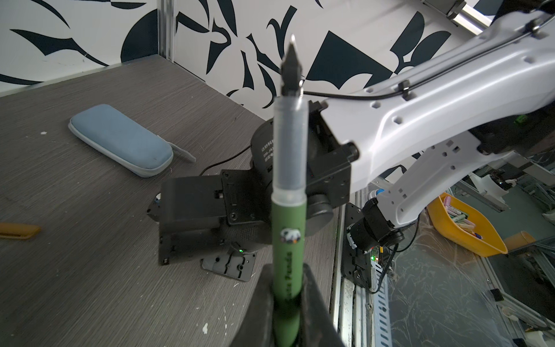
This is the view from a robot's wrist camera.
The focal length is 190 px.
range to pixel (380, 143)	5.3 in
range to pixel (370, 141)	5.1 in
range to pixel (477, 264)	25.1 in
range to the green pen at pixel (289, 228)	2.3 in
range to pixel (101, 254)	10.8 in
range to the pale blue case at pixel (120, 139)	13.9 in
